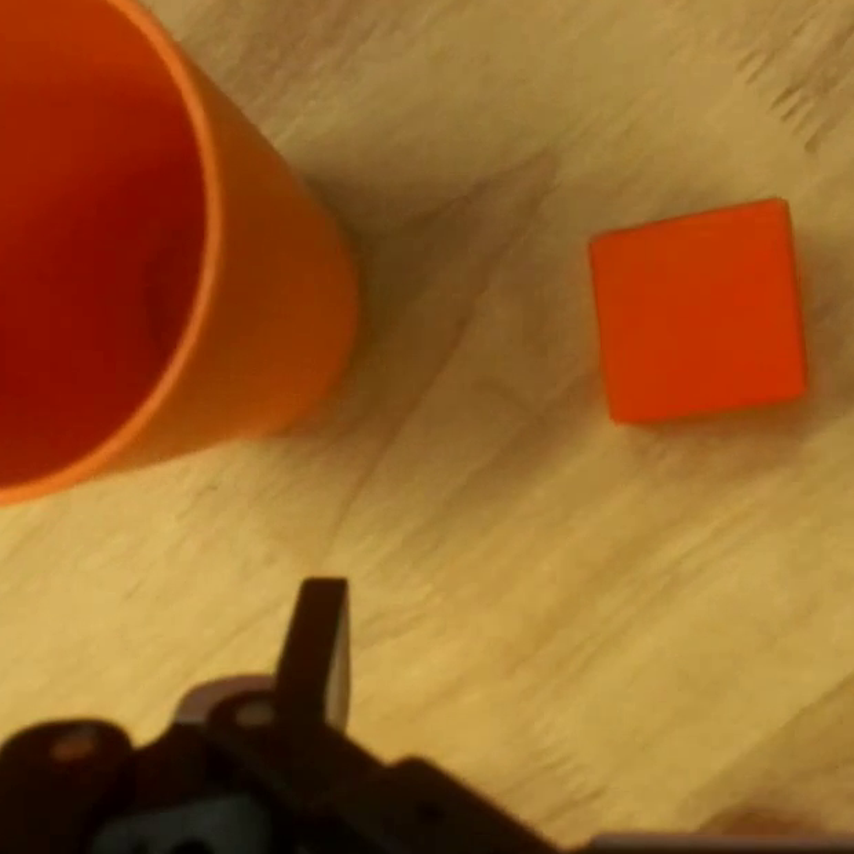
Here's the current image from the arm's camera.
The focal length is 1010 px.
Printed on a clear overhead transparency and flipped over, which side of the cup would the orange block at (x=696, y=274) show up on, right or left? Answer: Left
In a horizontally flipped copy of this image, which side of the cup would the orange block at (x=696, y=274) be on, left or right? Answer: Left
